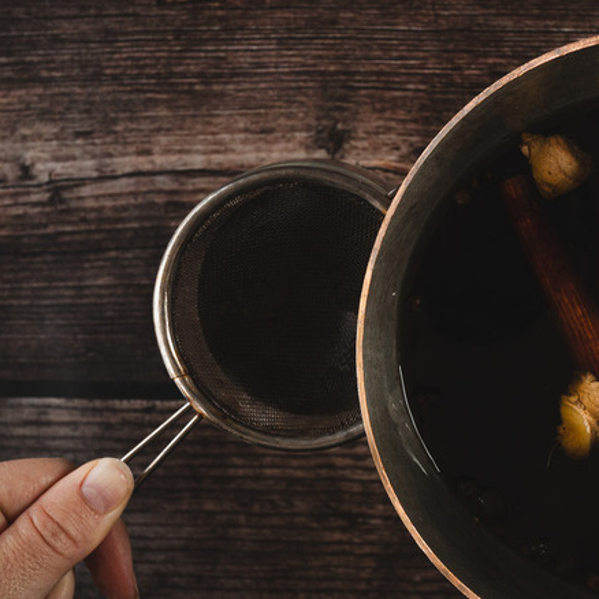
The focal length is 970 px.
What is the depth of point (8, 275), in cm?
30.5
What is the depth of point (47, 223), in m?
0.304
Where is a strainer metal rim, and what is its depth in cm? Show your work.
Position in the image: (185, 234)
Endpoints: (209, 420), (291, 160)
Apparent span = sqrt((291 - 209)^2 + (420 - 160)^2) = 273 px
Physical span: about 7.6 cm
Depth = focal length * physical span / apparent span = 970 * 7.6 / 273 = 27.0 cm
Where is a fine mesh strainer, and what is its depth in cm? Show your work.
Position in the image: (270, 307)
Endpoints: (237, 435), (308, 162)
Apparent span = sqrt((308 - 237)^2 + (435 - 162)^2) = 282 px
Physical span: about 8.2 cm
Depth = focal length * physical span / apparent span = 970 * 8.2 / 282 = 28.2 cm
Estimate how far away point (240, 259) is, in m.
0.284
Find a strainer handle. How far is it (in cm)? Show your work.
Position in the image: (164, 449)
Endpoints: (133, 487), (192, 405)
Apparent span = sqrt((192 - 133)^2 + (487 - 405)^2) = 101 px
Physical span: about 2.5 cm
Depth = focal length * physical span / apparent span = 970 * 2.5 / 101 = 24.0 cm
